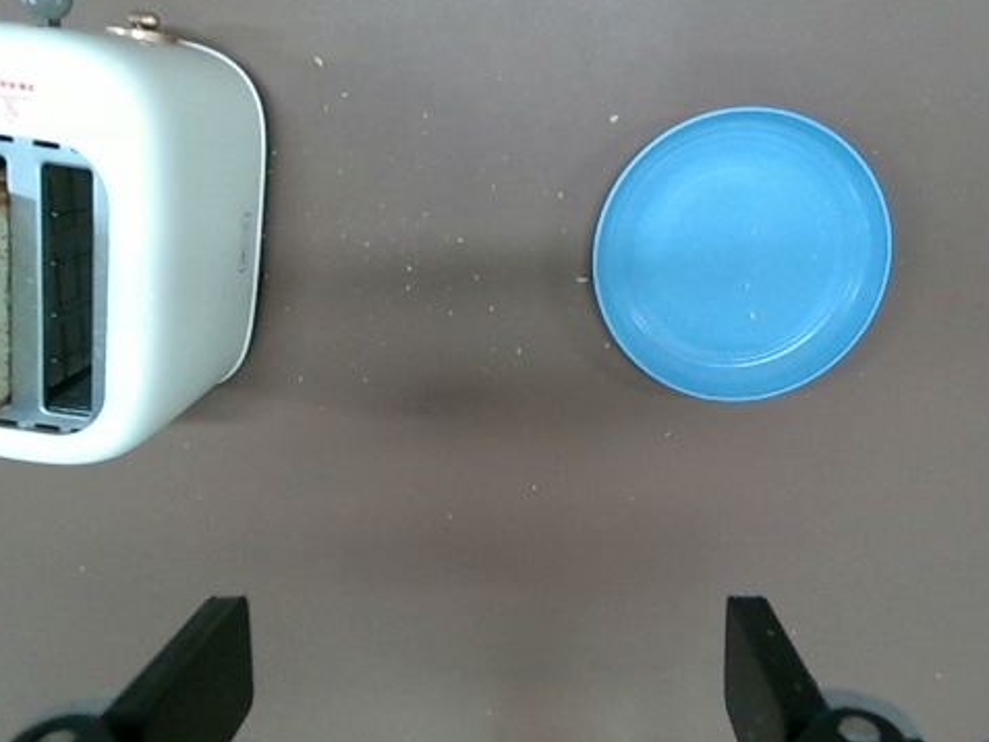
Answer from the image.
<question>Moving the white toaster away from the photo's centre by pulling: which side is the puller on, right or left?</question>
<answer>left</answer>
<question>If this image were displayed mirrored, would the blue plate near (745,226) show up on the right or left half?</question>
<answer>left</answer>
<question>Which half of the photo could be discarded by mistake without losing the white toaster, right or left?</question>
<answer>right</answer>
